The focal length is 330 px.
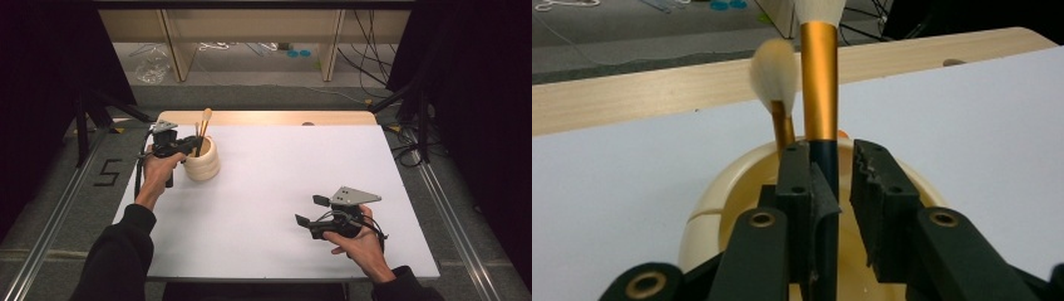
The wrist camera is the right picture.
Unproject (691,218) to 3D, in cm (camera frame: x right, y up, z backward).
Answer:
(-3.6, -2.3, -11.2)

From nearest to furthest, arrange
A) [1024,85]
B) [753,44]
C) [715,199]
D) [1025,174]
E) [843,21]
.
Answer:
1. [715,199]
2. [1025,174]
3. [1024,85]
4. [753,44]
5. [843,21]

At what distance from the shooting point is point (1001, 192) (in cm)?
26.5

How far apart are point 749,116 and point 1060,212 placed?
26.9 cm

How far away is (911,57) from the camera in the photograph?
43.6cm

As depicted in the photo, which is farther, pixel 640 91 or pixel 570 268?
pixel 640 91

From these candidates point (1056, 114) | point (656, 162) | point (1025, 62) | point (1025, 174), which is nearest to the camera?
point (656, 162)

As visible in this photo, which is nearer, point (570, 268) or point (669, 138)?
point (570, 268)

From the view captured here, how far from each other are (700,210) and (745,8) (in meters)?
2.02

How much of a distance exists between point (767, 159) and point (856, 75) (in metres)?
0.29

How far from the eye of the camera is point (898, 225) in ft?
0.23

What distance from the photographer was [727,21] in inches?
70.08

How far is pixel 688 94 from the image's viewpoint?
0.33 m

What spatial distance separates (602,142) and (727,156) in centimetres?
9.4

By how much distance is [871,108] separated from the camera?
0.32 m

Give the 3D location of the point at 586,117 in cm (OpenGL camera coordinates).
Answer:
(-18.7, 3.0, -29.4)

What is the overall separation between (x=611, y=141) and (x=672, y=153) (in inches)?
1.93

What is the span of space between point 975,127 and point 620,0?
2.02 metres

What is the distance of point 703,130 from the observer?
10.57 inches

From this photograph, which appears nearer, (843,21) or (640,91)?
(640,91)

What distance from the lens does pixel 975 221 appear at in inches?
9.50

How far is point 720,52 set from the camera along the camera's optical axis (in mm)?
1574

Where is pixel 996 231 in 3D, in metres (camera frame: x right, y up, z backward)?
(0.147, -0.060, -0.238)
